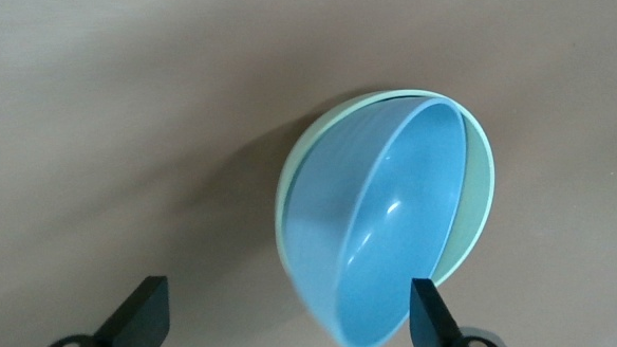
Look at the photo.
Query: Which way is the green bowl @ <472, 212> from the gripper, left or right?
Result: right
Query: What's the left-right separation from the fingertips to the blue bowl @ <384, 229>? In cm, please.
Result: 5.5 centimeters to the right
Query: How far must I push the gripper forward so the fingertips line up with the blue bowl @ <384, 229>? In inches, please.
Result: roughly 4.3 inches
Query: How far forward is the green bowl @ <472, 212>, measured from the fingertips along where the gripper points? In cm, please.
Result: roughly 10.7 centimeters
